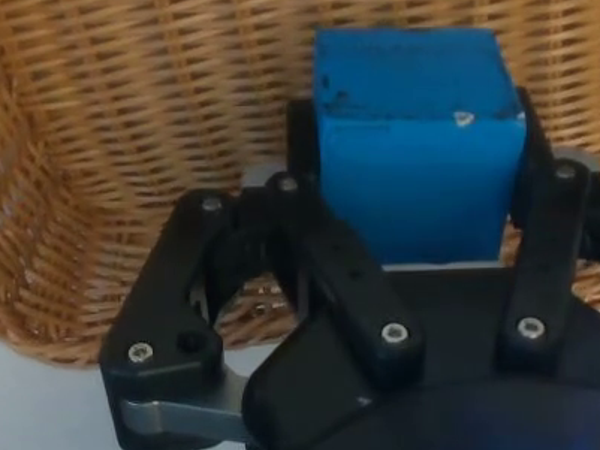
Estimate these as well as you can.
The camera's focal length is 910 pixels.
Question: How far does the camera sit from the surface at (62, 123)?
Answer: 0.325 metres

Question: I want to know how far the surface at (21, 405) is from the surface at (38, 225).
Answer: 0.145 metres

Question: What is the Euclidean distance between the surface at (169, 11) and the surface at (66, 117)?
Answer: 0.057 metres

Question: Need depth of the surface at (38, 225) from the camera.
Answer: 0.336 metres

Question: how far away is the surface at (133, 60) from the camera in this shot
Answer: 0.310 metres

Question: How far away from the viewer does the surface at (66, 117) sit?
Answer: 0.324 metres

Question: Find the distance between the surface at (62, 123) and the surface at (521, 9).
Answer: 0.162 metres

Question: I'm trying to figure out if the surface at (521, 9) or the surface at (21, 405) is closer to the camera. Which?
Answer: the surface at (521, 9)

